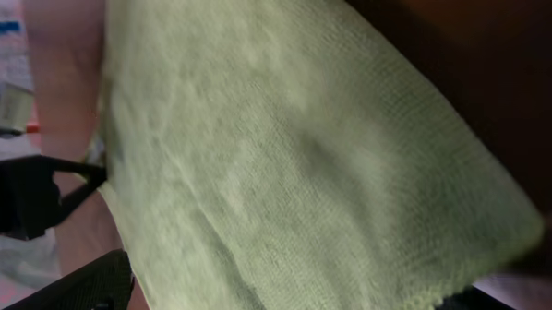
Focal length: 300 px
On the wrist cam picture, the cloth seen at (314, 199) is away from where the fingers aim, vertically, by eleven millimetres up.
